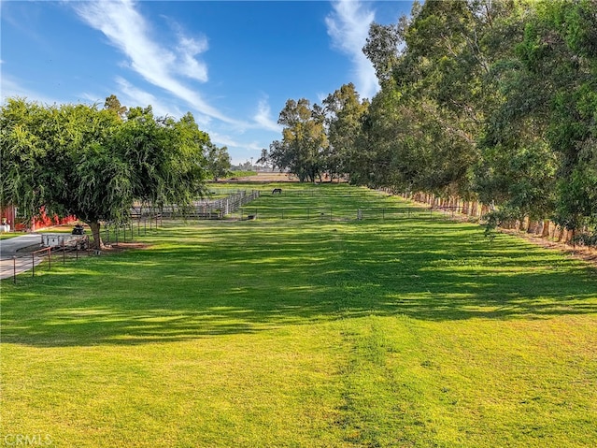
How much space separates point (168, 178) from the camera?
76.9ft

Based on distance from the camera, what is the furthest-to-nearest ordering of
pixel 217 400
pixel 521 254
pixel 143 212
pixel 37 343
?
pixel 143 212
pixel 521 254
pixel 37 343
pixel 217 400

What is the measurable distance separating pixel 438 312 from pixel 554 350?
3.36 m

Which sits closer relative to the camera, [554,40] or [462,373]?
[462,373]

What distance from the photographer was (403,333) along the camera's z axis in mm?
11091

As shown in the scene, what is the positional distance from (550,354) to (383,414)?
466 centimetres

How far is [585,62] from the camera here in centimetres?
1359

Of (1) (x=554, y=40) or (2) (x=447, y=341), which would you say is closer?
(2) (x=447, y=341)

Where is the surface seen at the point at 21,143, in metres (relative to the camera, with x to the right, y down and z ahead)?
(-11.66, -3.37, 21.06)

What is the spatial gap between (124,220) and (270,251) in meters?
7.01

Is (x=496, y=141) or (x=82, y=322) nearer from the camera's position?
(x=82, y=322)

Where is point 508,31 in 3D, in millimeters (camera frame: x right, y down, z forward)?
(7874, -7208, 18758)

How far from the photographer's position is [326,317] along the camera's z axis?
12.6m

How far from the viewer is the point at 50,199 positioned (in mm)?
21979

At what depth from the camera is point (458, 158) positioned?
112 ft

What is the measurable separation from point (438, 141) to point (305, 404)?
2979 centimetres

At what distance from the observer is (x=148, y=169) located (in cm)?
2296

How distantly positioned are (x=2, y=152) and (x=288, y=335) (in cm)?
1672

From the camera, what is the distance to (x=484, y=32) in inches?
926

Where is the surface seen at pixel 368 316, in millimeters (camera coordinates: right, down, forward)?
(1751, 2311, 12514)

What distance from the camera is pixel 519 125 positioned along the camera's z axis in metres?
16.4

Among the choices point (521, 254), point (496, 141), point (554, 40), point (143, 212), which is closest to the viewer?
point (554, 40)

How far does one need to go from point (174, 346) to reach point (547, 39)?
1274 centimetres
